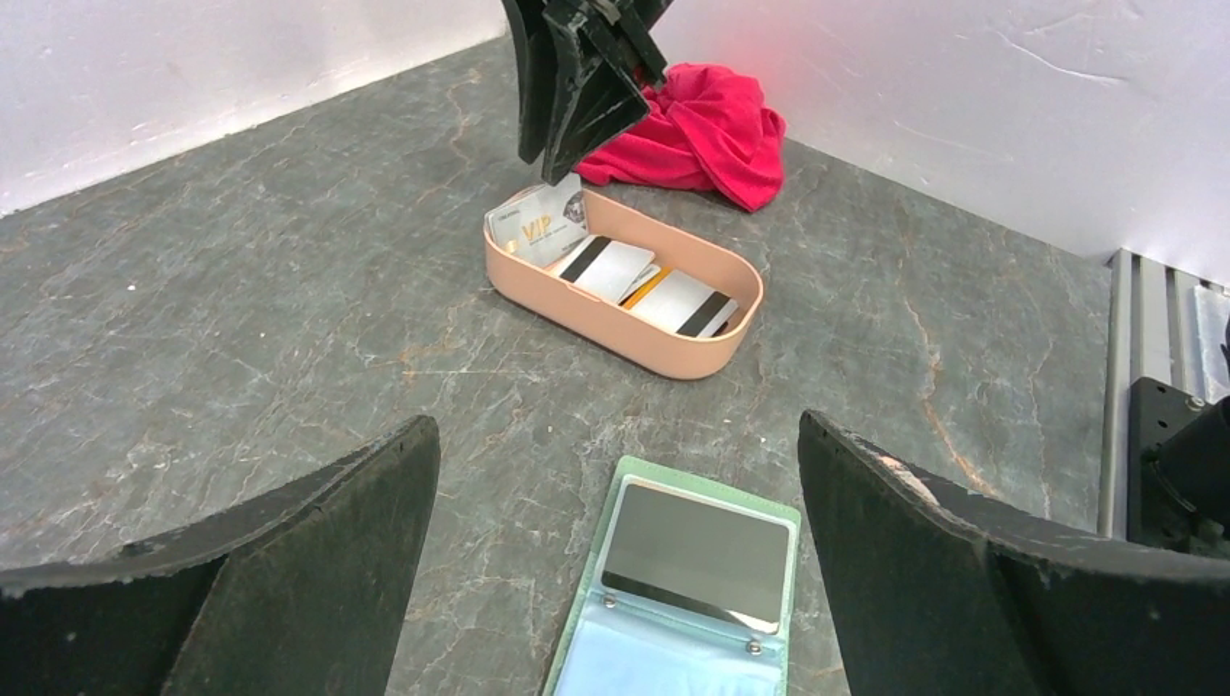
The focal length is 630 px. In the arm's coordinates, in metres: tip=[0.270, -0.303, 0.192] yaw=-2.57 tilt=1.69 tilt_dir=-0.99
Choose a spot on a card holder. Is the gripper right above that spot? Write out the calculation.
Card holder: pixel (676, 355)
Where the gripper would land: (579, 689)
Offset right in the image ≈ 0.049 m
Offset up in the image ≈ 0.179 m
Image right, in the arm's axes = (cos(yaw), sin(yaw)) = (cos(-2.57), sin(-2.57)) = (-0.841, -0.541)
Image up, in the arm's axes = (-sin(yaw), cos(yaw)) = (0.541, -0.841)
Move = offset right × image right + offset up × image up = 0.049 × (-0.841, -0.541) + 0.179 × (0.541, -0.841) = (0.056, -0.177) m
Goal = tip + move = (0.270, -0.303) + (0.056, -0.177) = (0.326, -0.480) m
Length of the move = √(0.056² + (-0.177)²) = 0.186 m
Lined up (within 0.02 m)? 0.186 ≥ 0.02, so no
